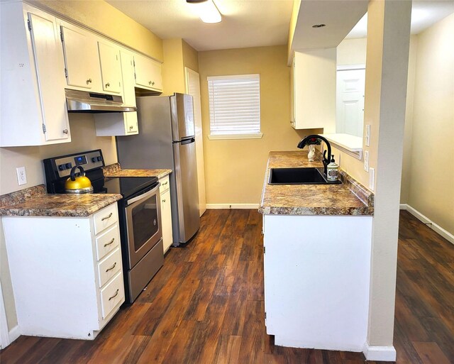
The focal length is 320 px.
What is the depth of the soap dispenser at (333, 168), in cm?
246.1
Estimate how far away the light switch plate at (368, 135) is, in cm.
183.7
